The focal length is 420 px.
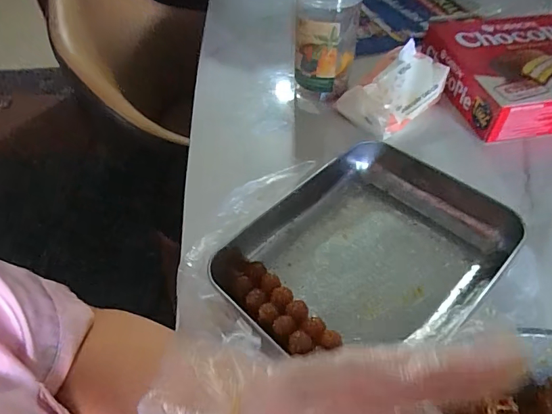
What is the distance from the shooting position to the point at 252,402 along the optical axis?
0.671ft

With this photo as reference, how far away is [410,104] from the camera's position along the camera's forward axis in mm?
550

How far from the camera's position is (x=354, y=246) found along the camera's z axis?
442 mm

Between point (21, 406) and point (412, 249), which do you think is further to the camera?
point (412, 249)

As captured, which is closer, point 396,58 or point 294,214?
point 294,214

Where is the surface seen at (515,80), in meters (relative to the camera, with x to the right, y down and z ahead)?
(0.307, -0.163, 0.541)

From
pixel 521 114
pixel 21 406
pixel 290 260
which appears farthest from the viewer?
pixel 521 114

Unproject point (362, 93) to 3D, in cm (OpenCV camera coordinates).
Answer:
(11.2, -14.7, 54.8)

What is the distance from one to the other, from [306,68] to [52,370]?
0.466 meters

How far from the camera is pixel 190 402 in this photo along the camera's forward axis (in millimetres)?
218

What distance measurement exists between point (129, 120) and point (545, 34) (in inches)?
24.43

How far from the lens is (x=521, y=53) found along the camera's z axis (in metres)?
0.586

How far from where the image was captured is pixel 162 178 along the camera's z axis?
0.654 meters

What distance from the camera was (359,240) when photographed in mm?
445

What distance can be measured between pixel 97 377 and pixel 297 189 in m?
0.245

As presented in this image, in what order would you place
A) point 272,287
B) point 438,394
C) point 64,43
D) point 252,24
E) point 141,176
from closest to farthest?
point 438,394 → point 272,287 → point 64,43 → point 141,176 → point 252,24

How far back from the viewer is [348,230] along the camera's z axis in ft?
1.485

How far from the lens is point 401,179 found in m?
0.470

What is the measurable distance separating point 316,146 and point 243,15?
549 mm

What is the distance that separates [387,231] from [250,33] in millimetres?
762

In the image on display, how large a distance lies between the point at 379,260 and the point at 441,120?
0.866 feet

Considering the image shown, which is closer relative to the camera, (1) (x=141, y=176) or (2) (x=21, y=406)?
(2) (x=21, y=406)

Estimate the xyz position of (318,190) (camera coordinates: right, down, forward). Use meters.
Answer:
(0.046, -0.018, 0.455)
